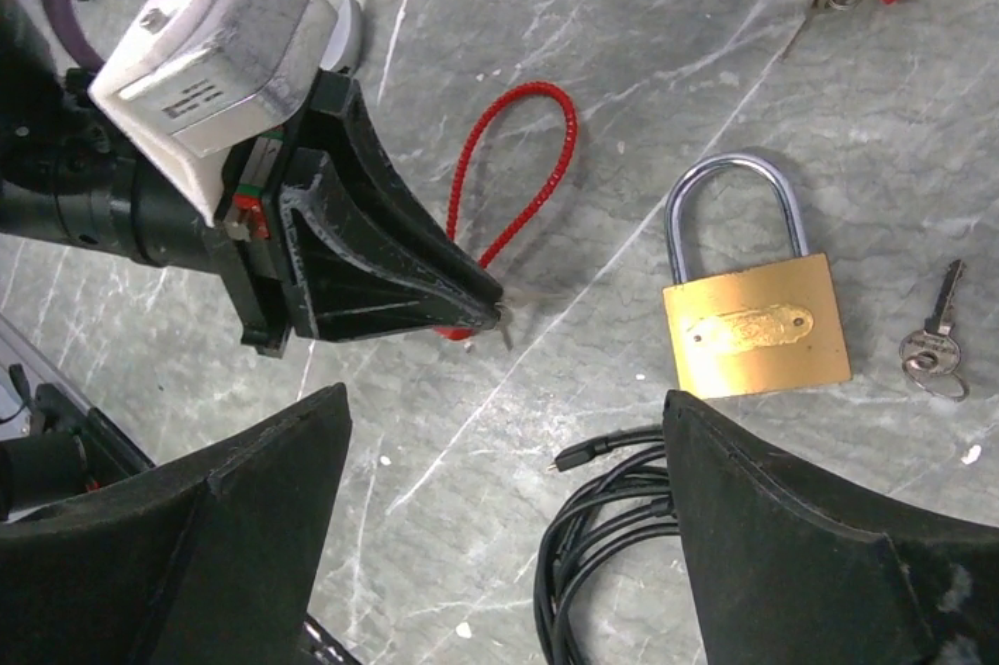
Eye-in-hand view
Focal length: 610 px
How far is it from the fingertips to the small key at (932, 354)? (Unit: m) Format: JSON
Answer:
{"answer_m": 0.174}
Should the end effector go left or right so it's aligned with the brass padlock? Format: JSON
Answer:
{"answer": "right"}
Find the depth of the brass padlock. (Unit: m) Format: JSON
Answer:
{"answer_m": 0.242}
